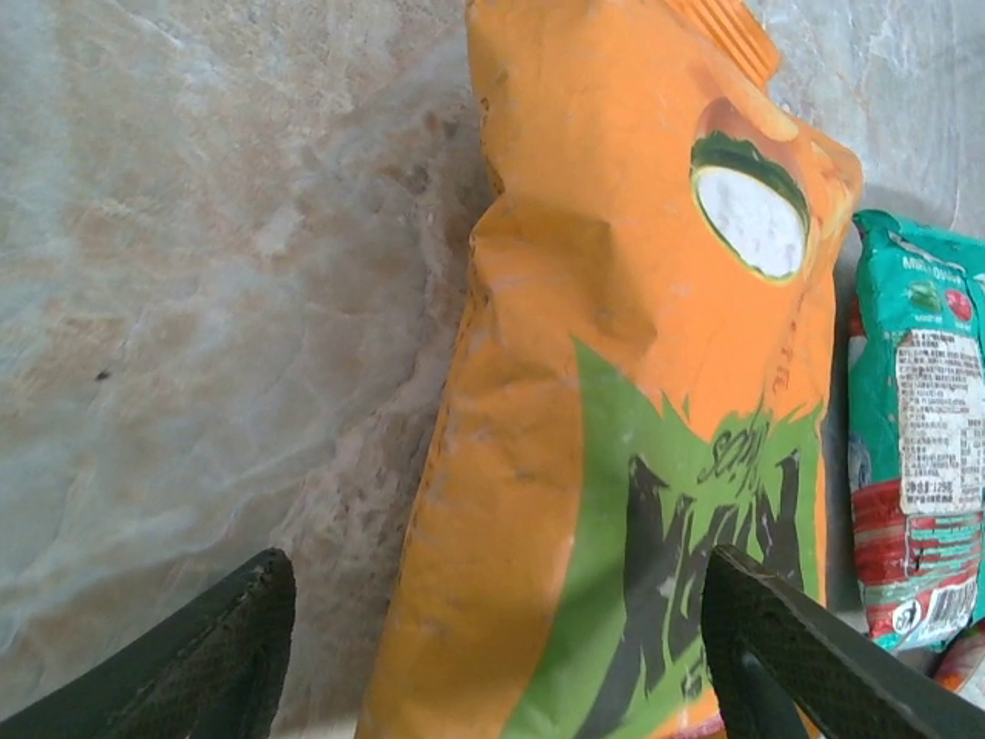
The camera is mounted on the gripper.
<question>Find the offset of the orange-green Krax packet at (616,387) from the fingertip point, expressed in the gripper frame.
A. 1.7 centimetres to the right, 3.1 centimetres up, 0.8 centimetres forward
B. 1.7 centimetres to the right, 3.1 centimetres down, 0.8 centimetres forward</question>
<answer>A. 1.7 centimetres to the right, 3.1 centimetres up, 0.8 centimetres forward</answer>
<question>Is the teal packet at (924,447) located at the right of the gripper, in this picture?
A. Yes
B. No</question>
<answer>A. Yes</answer>
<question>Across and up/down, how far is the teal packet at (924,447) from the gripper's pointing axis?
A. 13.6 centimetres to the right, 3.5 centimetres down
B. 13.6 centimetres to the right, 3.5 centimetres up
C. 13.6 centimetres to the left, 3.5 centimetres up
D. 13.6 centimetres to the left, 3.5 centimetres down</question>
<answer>A. 13.6 centimetres to the right, 3.5 centimetres down</answer>
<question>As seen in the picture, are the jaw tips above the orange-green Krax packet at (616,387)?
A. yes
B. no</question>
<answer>B. no</answer>
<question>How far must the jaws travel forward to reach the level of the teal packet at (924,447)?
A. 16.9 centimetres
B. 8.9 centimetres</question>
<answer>B. 8.9 centimetres</answer>
